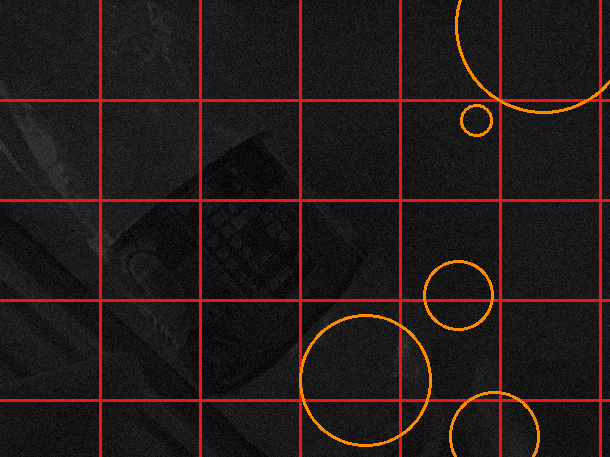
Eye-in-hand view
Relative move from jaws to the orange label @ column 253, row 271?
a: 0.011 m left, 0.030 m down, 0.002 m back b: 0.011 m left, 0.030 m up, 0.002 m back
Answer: b: 0.011 m left, 0.030 m up, 0.002 m back
